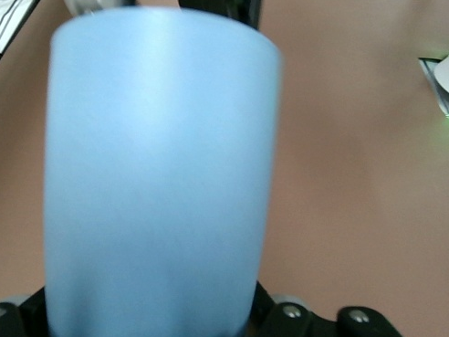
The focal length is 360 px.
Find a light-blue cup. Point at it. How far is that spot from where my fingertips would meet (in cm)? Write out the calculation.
Where the fingertips would meet: at (159, 268), depth ≈ 16.4 cm
Light-blue cup: at (161, 111), depth ≈ 7.9 cm
Ahead = object depth − fingertip depth = 7.9 − 16.4 = -8.5 cm
Right of the fingertips ≈ 0.6 cm
Down from the fingertips ≈ -6.7 cm
Total distance = √(ahead² + right² + down²) = √((-8.5)² + 0.6² + (-6.7)²) = 10.8 cm
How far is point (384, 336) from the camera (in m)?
0.09
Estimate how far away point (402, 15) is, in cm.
95.6
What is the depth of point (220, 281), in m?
0.09
